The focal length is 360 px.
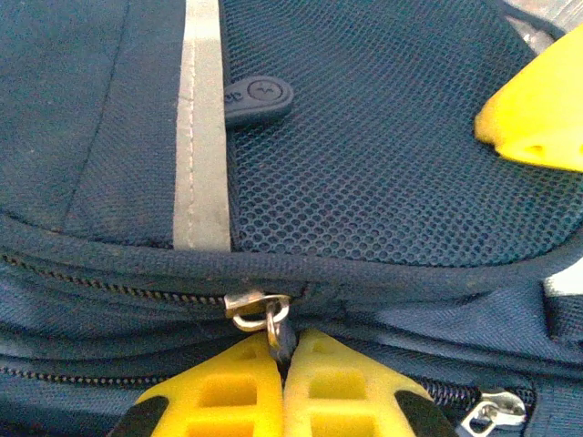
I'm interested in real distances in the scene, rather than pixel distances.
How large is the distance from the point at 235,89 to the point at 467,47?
81 millimetres

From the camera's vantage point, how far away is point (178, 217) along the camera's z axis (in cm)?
7.2

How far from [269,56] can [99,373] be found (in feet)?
0.312

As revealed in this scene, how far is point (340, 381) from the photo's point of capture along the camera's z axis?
2.81 inches

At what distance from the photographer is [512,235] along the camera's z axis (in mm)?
82

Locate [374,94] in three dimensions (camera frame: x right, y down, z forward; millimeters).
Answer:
(25, -36, 101)

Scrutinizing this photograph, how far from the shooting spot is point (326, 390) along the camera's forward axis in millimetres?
70

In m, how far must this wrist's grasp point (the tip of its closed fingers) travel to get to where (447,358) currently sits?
0.041

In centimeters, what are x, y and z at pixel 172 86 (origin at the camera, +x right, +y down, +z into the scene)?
(-2.8, -3.2, 8.7)

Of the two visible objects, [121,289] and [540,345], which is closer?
[121,289]

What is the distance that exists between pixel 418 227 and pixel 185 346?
0.211ft

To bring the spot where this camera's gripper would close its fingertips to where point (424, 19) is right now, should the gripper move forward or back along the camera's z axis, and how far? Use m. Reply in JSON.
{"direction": "forward", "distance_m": 0.027}

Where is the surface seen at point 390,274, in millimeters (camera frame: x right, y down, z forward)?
(21, 11, 72)

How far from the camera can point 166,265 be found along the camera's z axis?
68 millimetres

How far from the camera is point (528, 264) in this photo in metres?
0.078

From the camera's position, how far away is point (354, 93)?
3.94 inches

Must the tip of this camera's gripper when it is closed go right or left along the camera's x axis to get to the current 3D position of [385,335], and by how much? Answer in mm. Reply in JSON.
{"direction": "right", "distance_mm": 24}

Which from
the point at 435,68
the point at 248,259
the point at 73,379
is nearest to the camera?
the point at 248,259

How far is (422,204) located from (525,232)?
0.025 meters

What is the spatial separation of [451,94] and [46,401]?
0.463 feet

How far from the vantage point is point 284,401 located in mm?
62

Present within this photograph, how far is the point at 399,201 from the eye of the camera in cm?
8.2

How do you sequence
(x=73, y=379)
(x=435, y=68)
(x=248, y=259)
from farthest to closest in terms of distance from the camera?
(x=435, y=68)
(x=73, y=379)
(x=248, y=259)

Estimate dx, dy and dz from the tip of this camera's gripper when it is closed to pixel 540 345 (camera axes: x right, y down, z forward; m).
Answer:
(0.068, 0.000, 0.003)

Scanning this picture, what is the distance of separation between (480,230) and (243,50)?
0.076 meters

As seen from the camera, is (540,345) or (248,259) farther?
(540,345)
